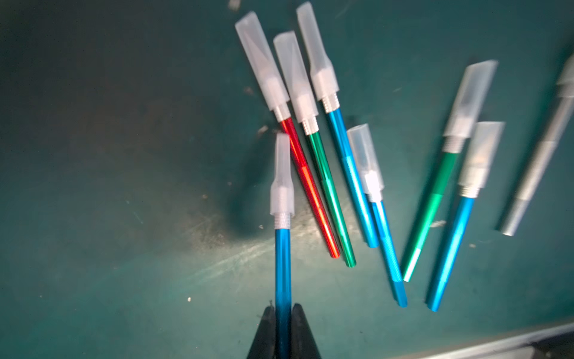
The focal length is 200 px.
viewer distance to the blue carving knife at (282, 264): 91 millimetres
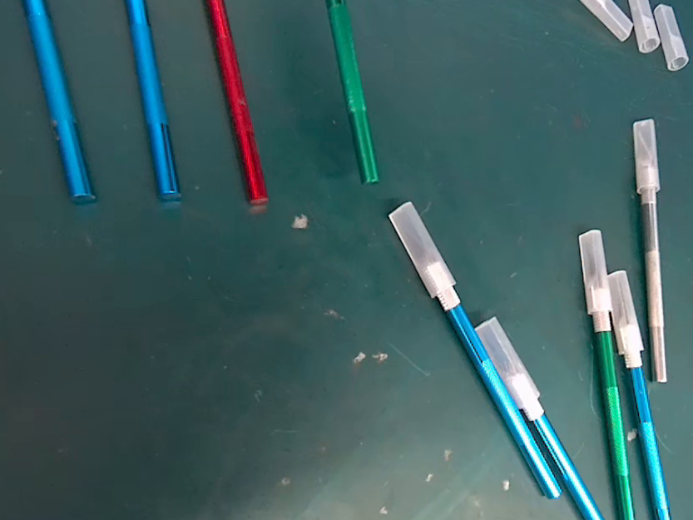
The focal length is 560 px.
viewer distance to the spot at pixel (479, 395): 238 millimetres
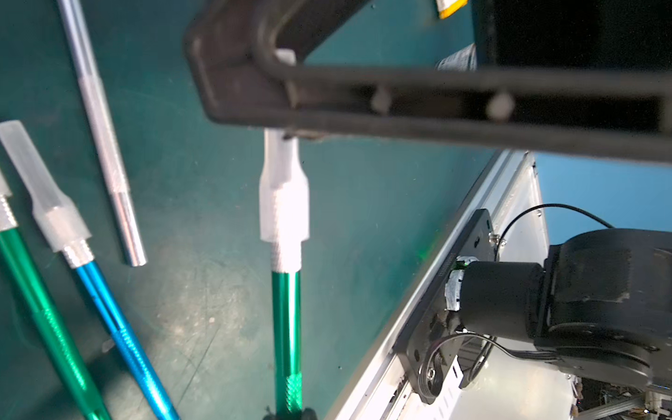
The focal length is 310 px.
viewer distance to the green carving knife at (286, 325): 83 millimetres
